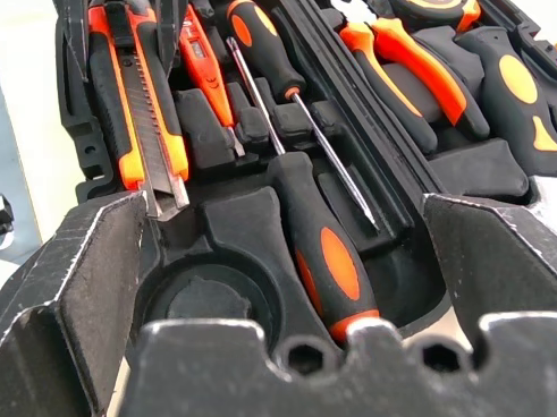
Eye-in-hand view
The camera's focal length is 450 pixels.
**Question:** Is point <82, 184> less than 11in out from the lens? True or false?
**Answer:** True.

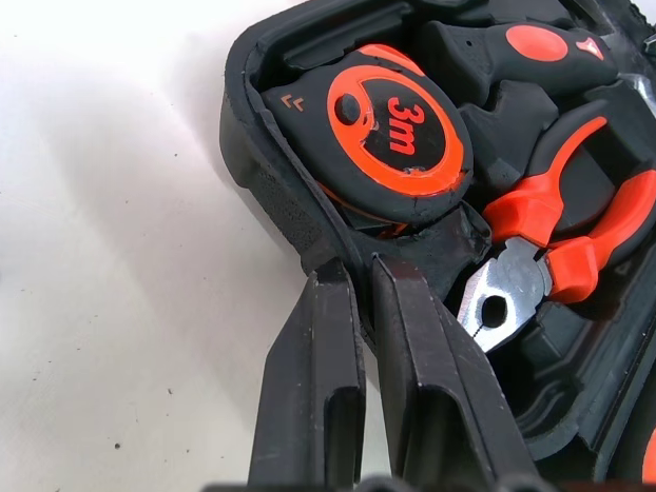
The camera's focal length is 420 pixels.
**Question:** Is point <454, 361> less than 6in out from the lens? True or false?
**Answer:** True.

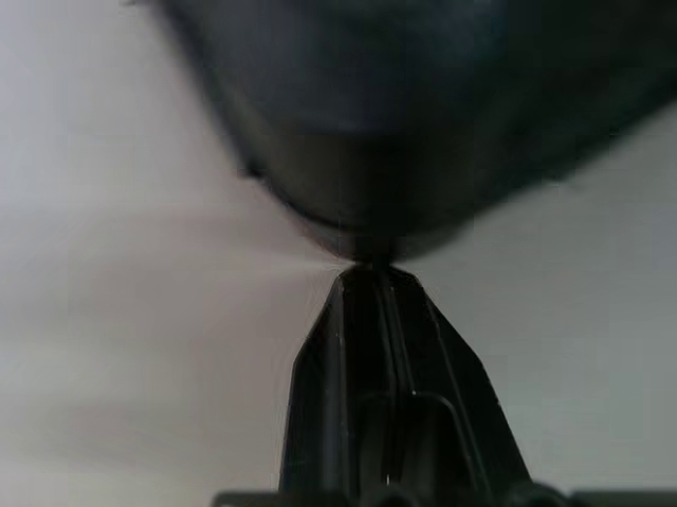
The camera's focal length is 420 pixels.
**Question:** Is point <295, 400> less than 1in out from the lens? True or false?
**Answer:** False.

